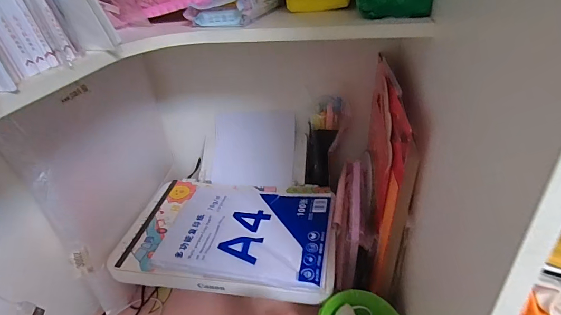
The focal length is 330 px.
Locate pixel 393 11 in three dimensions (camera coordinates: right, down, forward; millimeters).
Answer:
(149, -193, 437)

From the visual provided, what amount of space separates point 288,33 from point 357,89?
31.8 centimetres

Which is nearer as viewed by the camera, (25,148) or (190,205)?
(25,148)

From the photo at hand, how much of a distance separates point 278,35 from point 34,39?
29.6cm

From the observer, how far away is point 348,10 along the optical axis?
1.711ft

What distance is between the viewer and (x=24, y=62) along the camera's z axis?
32.1 cm

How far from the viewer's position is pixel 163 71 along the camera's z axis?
811mm

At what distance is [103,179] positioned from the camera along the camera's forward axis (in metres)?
0.672

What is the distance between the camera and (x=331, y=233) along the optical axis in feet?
2.113

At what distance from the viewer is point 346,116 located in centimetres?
78.5

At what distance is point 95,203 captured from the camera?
0.644 meters

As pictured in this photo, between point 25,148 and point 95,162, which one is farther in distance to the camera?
point 95,162

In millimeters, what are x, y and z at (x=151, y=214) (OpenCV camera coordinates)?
(-279, 122, 716)

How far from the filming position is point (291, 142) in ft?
2.796

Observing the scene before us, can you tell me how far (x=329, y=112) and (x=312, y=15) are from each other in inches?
9.56

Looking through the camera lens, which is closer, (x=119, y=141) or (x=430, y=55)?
(x=430, y=55)

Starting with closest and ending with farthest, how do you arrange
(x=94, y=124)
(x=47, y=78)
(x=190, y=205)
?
(x=47, y=78), (x=94, y=124), (x=190, y=205)

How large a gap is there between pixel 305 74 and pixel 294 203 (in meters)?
0.307

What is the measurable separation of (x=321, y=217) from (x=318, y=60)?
357 millimetres

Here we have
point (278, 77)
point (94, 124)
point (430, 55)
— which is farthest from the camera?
point (278, 77)

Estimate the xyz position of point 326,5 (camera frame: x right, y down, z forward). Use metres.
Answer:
(0.073, -0.242, 0.521)

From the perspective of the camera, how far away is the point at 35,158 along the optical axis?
20.03 inches

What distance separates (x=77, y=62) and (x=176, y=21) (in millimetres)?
198
